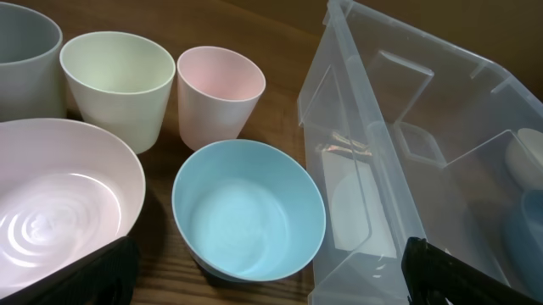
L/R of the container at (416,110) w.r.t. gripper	right
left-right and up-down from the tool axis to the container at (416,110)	8.8 in to the right, 2.2 in down
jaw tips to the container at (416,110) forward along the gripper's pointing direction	13.5 in
